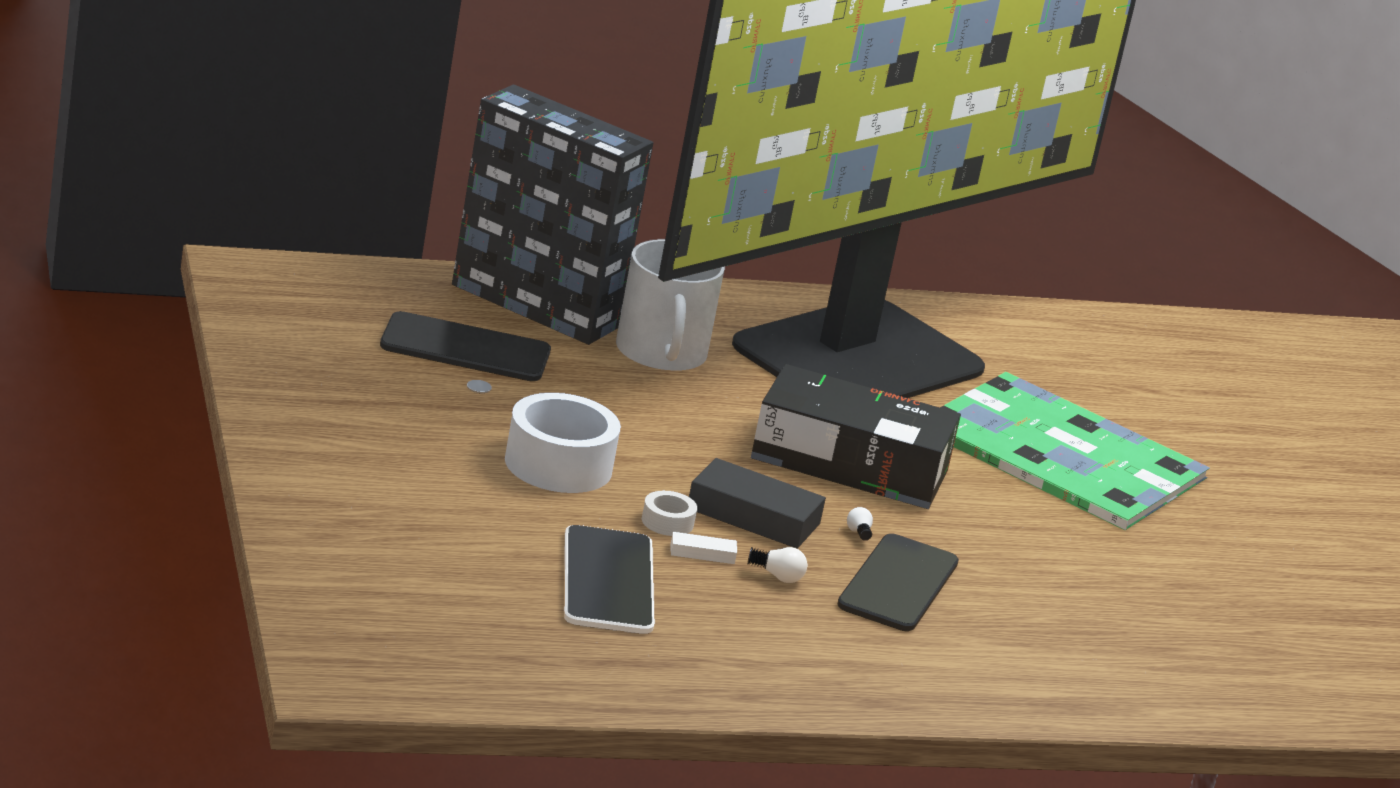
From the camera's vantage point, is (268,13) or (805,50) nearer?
(805,50)

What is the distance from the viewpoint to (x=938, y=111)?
3.530 metres

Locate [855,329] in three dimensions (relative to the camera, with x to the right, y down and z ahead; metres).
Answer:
(0.154, -0.064, 3.616)

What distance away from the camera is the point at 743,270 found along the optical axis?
571.0 centimetres

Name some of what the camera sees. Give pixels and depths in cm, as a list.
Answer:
- book [1070, 451]: 350.7 cm

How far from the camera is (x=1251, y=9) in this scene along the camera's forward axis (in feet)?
20.793

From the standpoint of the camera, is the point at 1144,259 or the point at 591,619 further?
the point at 1144,259

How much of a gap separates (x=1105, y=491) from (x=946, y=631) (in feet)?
1.075

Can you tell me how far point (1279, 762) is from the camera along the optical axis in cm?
312.2

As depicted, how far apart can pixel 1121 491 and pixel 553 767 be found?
1.157 m

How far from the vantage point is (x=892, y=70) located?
3.451 m

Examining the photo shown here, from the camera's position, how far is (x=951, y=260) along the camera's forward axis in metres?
5.878

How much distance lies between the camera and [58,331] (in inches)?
202.57

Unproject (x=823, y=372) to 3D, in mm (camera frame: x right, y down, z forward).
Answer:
(120, -21, 3569)

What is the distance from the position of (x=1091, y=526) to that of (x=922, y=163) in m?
0.404

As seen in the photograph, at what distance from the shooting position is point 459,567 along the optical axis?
3.143m

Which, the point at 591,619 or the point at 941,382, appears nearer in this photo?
the point at 591,619

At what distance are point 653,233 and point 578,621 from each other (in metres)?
2.721
